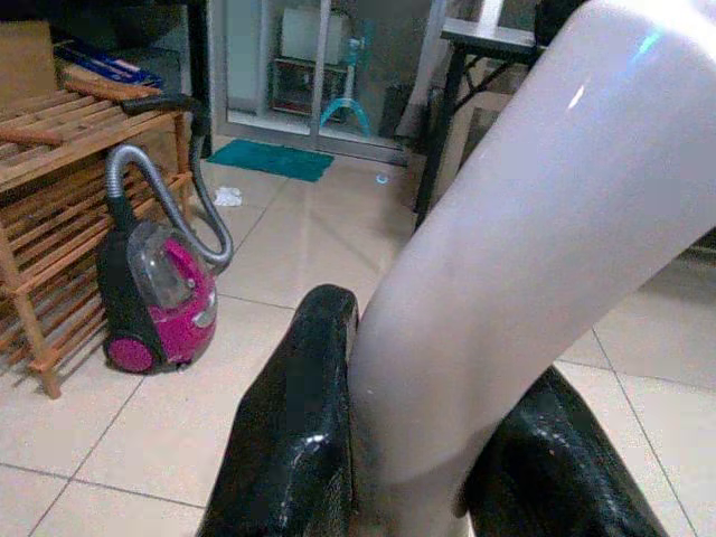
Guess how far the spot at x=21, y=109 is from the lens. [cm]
It's about 86.9 cm away.

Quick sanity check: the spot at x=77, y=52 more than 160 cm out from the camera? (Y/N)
N

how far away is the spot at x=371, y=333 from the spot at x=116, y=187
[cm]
It comes to 89.2 cm.

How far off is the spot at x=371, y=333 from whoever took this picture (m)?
The depth is 0.063 m.

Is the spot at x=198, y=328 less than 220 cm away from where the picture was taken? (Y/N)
Y

